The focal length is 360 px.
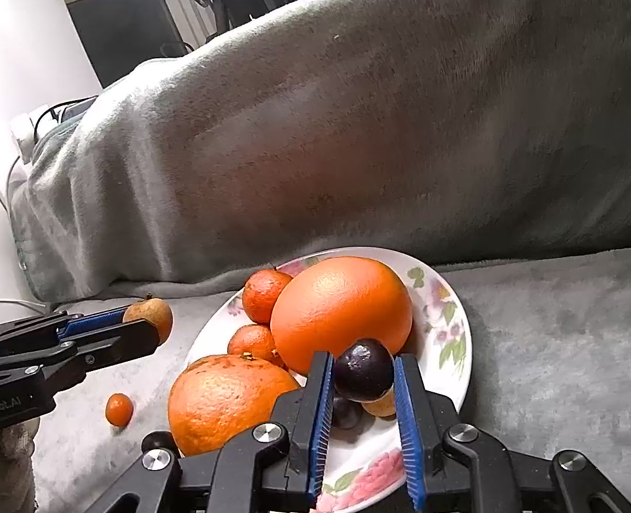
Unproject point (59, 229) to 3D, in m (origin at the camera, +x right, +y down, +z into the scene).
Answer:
(-0.325, -0.036, 0.372)

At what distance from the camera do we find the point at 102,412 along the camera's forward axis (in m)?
0.27

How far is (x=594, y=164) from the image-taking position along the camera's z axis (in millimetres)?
157

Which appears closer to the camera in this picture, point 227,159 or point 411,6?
point 411,6

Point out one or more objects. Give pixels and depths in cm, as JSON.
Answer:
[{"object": "flowered plate", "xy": [450, 353], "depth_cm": 16.0}, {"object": "tiny orange fruit", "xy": [118, 410], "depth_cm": 24.0}, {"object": "grey blanket", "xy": [622, 347], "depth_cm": 13.5}, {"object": "dark purple fruit", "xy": [364, 368], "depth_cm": 11.9}]

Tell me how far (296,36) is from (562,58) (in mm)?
141

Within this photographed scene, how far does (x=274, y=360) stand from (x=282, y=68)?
0.17 m

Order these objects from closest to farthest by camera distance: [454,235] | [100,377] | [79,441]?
[454,235]
[79,441]
[100,377]

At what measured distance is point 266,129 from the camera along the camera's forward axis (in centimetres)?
21.5

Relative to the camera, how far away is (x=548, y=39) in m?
0.13

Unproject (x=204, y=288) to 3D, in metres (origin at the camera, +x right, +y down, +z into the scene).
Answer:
(-0.109, 0.030, 0.342)

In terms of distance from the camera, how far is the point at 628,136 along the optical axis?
13.7 centimetres

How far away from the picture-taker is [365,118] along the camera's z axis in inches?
7.60

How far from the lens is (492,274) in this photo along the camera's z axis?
217mm

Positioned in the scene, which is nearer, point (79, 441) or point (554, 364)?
point (554, 364)

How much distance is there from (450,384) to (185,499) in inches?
4.83

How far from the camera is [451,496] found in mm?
59
